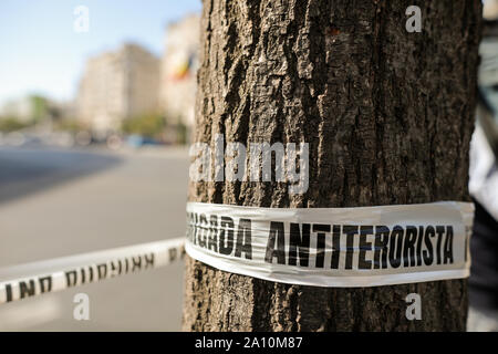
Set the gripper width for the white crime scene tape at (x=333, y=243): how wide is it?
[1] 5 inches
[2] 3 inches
[2]
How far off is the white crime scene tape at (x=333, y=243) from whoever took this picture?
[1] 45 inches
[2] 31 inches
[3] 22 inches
[3]
